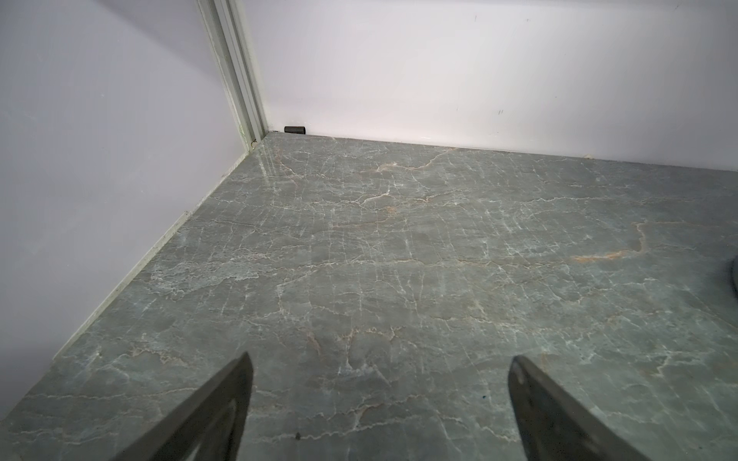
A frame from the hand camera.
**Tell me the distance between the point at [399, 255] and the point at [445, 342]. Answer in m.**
0.085

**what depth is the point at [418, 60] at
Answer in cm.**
36.8

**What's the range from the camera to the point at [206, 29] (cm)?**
34.7

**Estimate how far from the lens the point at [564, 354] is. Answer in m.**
0.191

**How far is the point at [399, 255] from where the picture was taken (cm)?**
25.4

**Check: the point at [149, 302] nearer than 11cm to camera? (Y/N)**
N.

